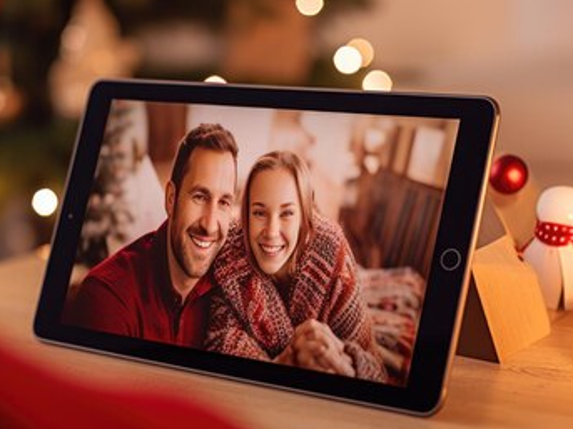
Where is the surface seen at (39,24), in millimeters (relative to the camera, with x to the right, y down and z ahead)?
(-512, -394, 2141)

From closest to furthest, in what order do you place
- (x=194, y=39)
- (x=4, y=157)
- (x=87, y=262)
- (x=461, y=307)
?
(x=461, y=307), (x=87, y=262), (x=4, y=157), (x=194, y=39)

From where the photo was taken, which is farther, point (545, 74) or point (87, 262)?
point (545, 74)

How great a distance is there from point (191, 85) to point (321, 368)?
0.22m

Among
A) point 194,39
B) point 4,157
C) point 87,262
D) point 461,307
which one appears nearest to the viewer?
point 461,307

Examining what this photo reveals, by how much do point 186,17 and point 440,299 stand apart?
1.75 metres

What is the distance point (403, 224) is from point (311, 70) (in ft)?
5.49

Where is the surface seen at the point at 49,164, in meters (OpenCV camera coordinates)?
(-0.47, -0.10, 2.03)

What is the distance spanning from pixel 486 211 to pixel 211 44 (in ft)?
6.77

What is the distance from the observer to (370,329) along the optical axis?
60cm

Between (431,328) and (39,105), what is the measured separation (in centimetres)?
180

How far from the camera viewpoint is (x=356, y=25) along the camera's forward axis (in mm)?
3036

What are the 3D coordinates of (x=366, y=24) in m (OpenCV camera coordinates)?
(0.23, -0.56, 3.05)

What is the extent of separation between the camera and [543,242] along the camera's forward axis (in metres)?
0.76

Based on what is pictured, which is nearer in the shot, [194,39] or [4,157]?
[4,157]

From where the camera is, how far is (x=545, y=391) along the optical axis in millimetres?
608

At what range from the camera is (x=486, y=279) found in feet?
2.15

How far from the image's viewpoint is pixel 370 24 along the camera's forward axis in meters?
3.05

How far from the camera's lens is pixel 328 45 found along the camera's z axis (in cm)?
249

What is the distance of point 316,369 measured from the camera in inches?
23.6

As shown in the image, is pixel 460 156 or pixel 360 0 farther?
pixel 360 0

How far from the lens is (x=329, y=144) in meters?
0.64

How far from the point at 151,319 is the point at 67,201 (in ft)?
0.40
